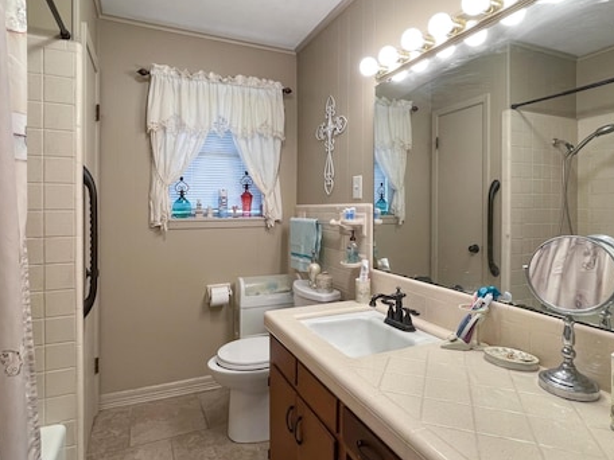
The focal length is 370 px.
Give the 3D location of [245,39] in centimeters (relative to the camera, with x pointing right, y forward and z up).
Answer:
(-43, 270, 134)

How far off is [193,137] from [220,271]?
0.94m

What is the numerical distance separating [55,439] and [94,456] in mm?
539

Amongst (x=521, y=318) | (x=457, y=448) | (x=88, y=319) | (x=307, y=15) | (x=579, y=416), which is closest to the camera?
(x=457, y=448)

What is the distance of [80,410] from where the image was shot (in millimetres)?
1608

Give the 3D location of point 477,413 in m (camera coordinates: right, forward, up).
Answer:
(0.37, 0.79, -0.40)

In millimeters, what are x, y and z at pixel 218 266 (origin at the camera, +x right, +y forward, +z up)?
(-633, 2674, -273)

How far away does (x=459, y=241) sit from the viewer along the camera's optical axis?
1.45 metres

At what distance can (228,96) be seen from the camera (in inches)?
104

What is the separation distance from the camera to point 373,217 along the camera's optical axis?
1920 millimetres

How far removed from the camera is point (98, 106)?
235cm

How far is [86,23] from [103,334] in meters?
1.78

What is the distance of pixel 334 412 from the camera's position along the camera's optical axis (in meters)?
1.02

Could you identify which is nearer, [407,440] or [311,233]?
[407,440]

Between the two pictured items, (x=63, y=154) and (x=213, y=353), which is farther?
(x=213, y=353)

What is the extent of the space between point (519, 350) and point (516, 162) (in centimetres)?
60

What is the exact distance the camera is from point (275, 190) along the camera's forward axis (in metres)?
2.79

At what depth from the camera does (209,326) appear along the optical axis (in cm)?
265

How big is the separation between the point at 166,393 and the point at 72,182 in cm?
162

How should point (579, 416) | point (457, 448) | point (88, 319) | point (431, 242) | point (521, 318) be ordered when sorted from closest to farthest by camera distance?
point (457, 448), point (579, 416), point (521, 318), point (431, 242), point (88, 319)

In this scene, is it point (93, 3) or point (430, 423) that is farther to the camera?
point (93, 3)

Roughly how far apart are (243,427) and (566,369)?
1653mm

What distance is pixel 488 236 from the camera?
51.9 inches
